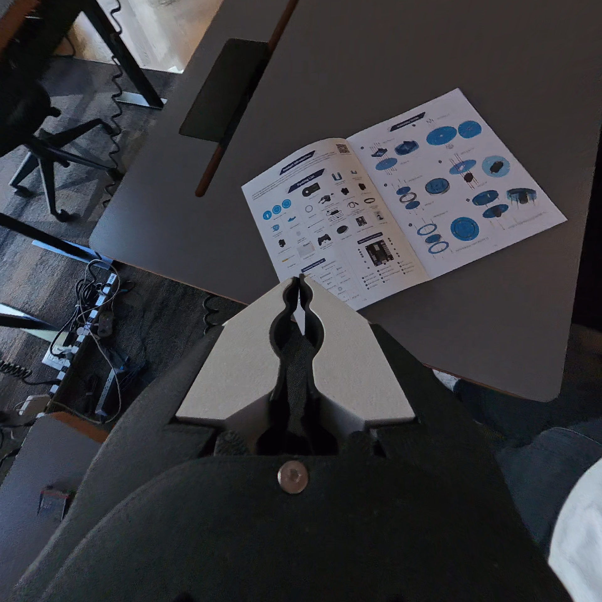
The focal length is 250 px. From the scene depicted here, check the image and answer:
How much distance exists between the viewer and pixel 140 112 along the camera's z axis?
5.319 ft

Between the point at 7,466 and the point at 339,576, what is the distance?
192.5 centimetres

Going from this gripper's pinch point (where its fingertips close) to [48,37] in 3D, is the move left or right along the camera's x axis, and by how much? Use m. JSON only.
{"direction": "left", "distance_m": 0.838}

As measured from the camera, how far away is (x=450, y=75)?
445 millimetres

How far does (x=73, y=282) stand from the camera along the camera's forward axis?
4.547 ft

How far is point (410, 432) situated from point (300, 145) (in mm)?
499

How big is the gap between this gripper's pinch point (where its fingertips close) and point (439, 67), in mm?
561

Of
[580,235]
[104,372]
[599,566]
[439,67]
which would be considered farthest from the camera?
[104,372]

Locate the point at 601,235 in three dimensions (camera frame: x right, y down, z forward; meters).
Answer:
(0.565, -0.123, 0.475)

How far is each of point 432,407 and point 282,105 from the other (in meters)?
0.579

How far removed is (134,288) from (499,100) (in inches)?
59.91

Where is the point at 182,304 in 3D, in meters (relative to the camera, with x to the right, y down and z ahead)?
(-0.589, 0.020, 1.261)

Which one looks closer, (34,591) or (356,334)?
(34,591)

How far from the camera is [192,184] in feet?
1.518

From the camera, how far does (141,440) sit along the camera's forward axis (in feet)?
0.198

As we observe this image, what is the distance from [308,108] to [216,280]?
0.362 metres

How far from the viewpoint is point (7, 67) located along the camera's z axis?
0.781m

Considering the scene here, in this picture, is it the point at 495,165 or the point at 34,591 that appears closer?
the point at 34,591

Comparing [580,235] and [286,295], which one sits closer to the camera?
[286,295]

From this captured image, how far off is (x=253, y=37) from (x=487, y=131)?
507mm

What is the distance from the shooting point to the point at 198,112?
503 mm

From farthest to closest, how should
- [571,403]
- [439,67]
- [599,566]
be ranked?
[439,67]
[571,403]
[599,566]

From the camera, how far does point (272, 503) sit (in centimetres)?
4.7

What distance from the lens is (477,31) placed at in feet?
1.509

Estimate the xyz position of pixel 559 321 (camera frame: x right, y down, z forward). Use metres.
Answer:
(0.339, 0.027, 0.331)

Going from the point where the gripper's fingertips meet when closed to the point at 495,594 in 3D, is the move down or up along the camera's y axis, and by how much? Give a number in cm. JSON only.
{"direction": "down", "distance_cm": 5.8}

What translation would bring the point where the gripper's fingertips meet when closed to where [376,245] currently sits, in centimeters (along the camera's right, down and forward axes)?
(11.1, -6.6, 21.8)
